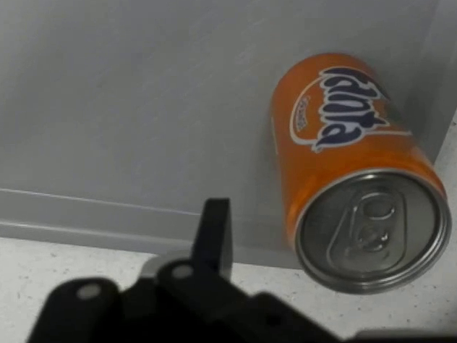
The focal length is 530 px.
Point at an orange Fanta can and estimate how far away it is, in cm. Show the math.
Position in the image: (330, 147)
Edges: (284, 215), (413, 136)
Apparent size = √((413 − 284)² + (215 − 136)²) = 151 px
Real size ≈ 5.4 cm
Distance from the camera = focal length × real size / apparent size = 530 × 5.4 / 151 = 19.0 cm
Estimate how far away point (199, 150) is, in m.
0.278
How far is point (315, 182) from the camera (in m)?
0.172
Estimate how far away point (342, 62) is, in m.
0.238
